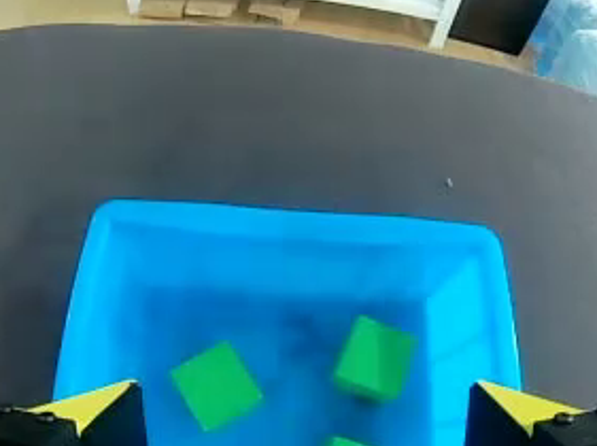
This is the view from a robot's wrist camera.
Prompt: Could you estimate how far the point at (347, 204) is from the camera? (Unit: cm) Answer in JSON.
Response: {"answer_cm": 26.3}

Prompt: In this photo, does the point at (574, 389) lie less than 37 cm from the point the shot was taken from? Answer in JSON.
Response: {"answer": true}

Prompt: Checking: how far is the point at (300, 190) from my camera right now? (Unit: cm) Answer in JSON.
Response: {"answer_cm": 26.6}

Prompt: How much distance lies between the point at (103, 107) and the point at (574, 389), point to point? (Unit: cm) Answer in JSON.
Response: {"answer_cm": 35.6}

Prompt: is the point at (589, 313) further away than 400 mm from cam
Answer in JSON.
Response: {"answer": false}

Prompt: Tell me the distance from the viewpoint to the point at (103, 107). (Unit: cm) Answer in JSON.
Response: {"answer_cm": 28.9}

